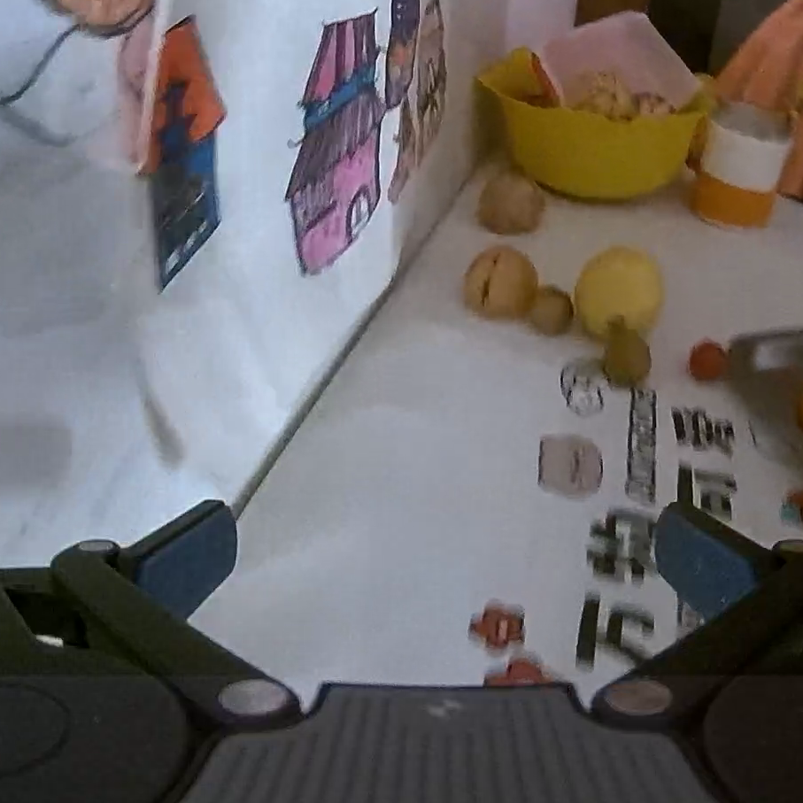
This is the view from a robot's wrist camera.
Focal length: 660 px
What's the grasp width for the brown fruit at [501, 282] (m)? A rough figure will do. Leave out the unit.
=> 0.04
Of the two, the tray at [791, 362] and the white-orange cup at [747, 142], which is closest to the camera?
=> tray
i need the depth for the yellow bowl at [570, 150]
[m] A rough figure will do. Leave out the unit.
=> 0.51
